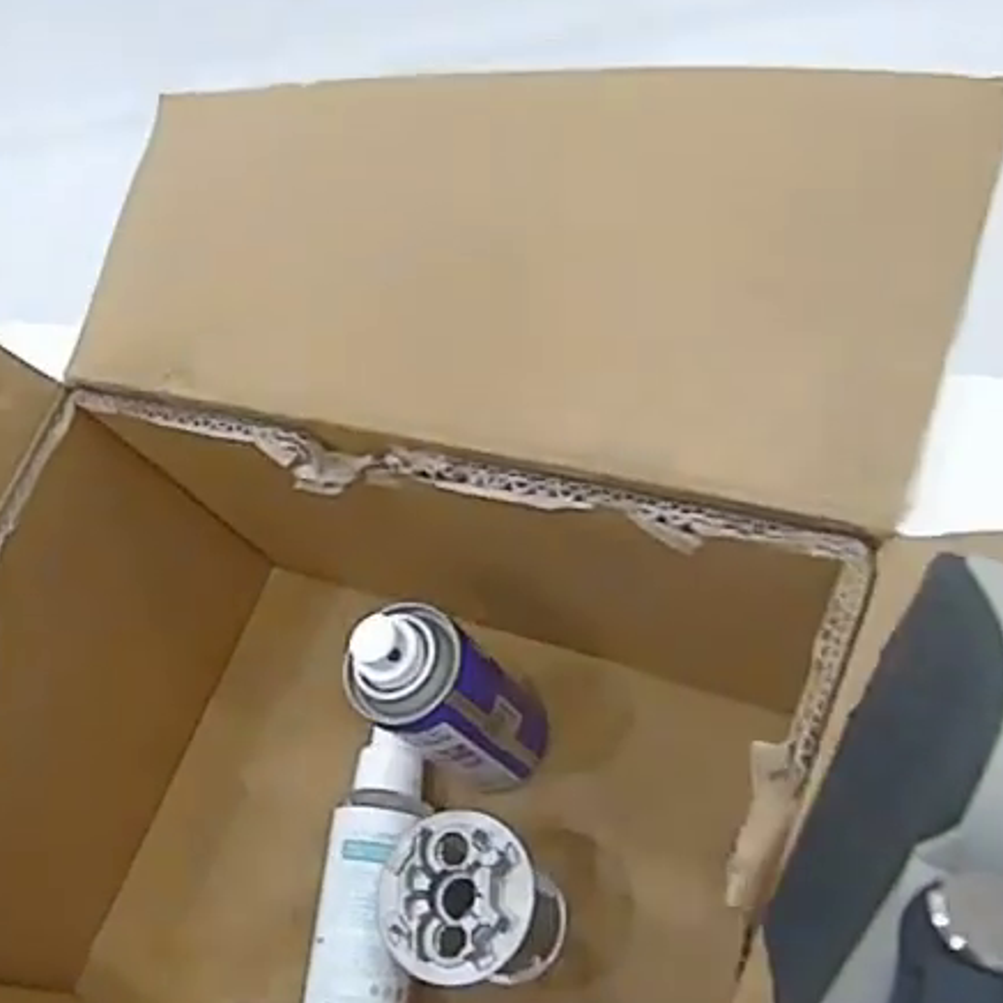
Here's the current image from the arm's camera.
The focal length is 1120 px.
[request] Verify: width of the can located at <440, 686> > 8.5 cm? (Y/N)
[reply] N
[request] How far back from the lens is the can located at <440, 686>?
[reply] 35.9 cm
